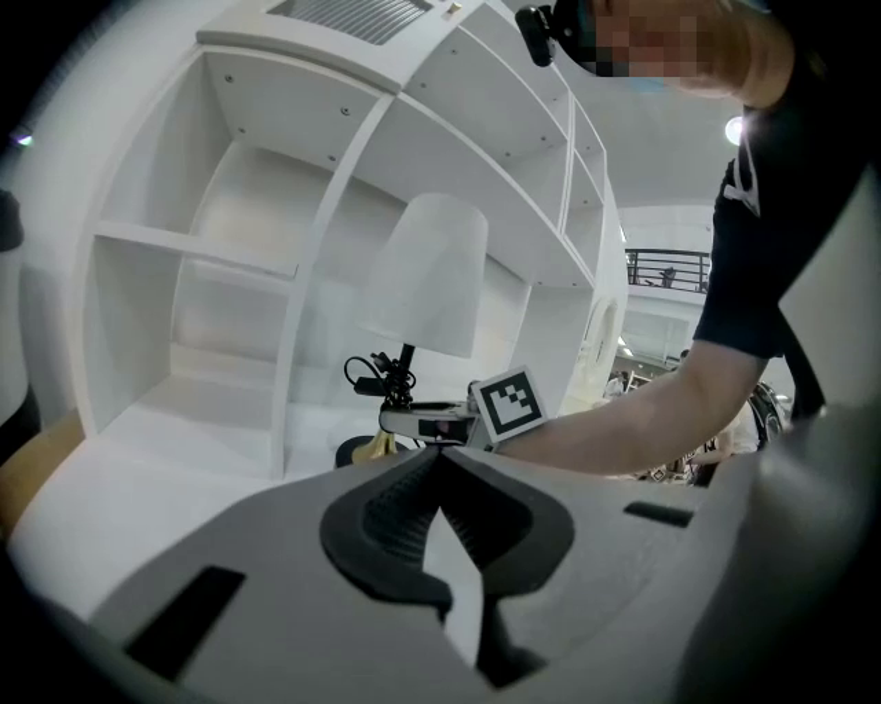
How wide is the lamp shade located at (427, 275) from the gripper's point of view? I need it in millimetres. 115 mm.
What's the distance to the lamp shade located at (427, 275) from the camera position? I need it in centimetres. 19.1 cm.
